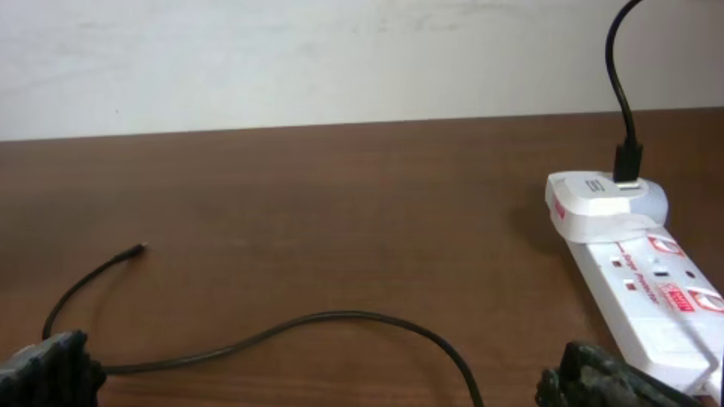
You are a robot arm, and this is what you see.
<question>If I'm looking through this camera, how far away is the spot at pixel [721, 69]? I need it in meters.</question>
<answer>0.584 m</answer>
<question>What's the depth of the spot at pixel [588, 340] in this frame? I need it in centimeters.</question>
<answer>31.3 cm</answer>
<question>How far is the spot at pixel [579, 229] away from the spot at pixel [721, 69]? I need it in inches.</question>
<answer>15.6 in</answer>
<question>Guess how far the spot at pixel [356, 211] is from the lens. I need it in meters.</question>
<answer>0.449 m</answer>
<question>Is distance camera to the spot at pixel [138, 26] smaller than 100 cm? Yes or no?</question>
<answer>Yes</answer>
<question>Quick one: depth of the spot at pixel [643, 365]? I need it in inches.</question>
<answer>10.9 in</answer>
